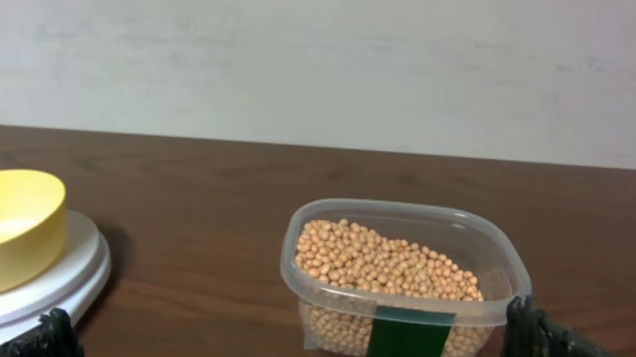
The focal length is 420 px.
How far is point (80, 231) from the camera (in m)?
0.352
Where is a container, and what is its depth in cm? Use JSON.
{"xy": [433, 332], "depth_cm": 25.4}
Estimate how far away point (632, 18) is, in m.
0.485
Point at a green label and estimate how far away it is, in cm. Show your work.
Pixel: (407, 343)
Edges: (372, 331), (444, 346)
Span in the image = sqrt((444 - 372)^2 + (346 - 331)^2) = 74 px
Real span: about 4.5 cm
Depth = focal length * real span / span in the image = 420 * 4.5 / 74 = 25.5 cm
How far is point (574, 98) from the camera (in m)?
0.536
